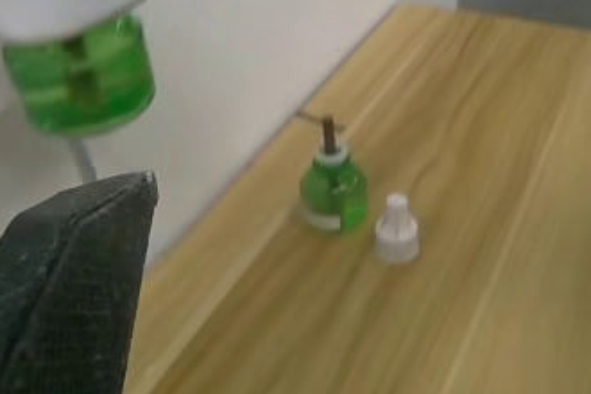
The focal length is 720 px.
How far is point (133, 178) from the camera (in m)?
0.10
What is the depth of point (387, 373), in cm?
35.9
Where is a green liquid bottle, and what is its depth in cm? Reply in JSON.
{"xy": [79, 76], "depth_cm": 21.7}
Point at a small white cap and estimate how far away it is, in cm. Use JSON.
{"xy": [391, 226], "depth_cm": 41.5}
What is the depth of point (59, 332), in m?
0.07
